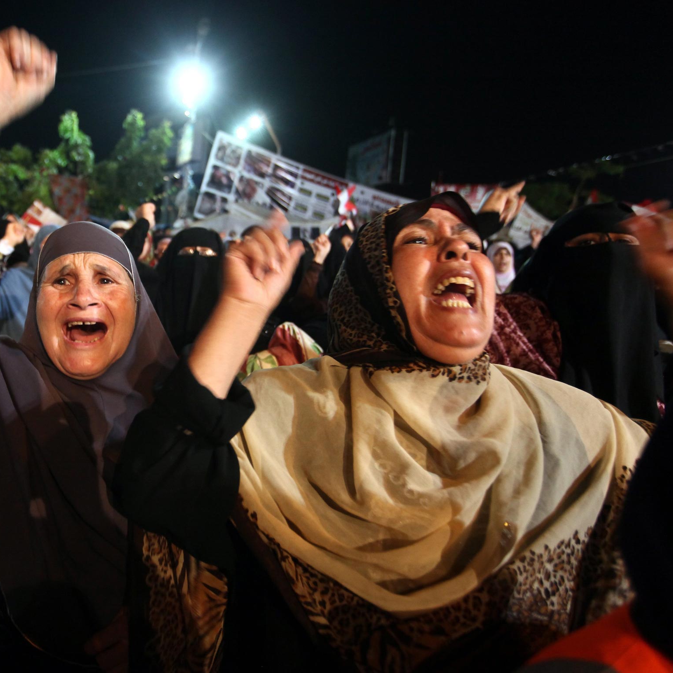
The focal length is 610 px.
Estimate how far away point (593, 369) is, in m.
1.024
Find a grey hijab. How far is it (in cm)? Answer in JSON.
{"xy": [58, 463], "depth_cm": 82.5}
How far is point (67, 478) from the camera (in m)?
0.822
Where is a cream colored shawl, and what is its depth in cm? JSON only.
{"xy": [426, 471], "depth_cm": 73.8}
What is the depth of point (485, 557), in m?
0.687
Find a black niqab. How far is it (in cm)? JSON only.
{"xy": [600, 310], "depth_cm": 106.2}
